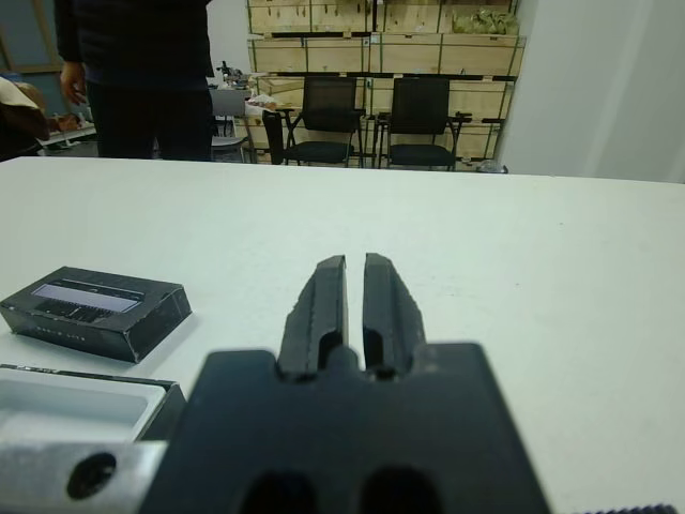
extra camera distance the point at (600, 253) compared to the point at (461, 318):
0.09 m.
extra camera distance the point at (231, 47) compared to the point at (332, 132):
0.68 m.
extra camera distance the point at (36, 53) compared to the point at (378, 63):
0.59 m.
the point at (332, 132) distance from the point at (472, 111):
1.07 m.
